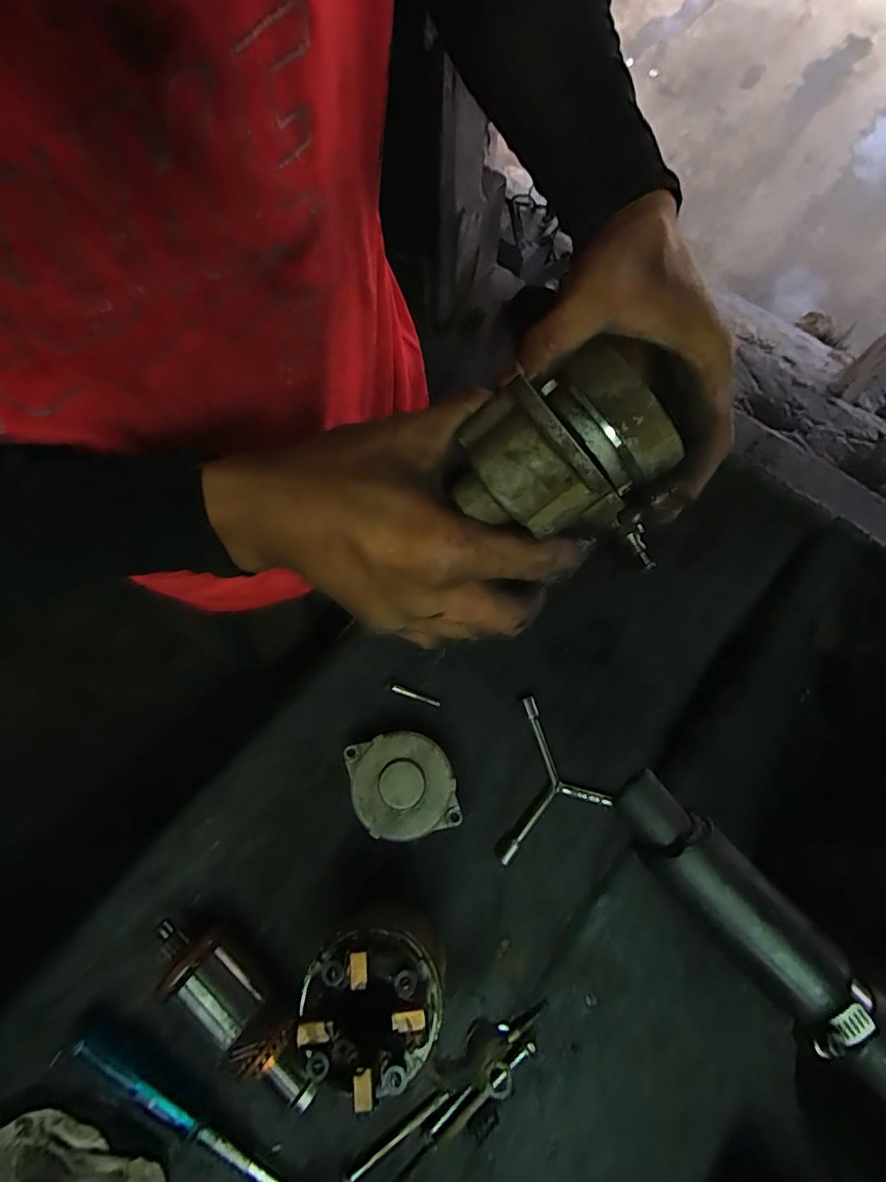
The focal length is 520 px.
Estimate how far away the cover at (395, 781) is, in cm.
39.6
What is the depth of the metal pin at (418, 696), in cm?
43.6
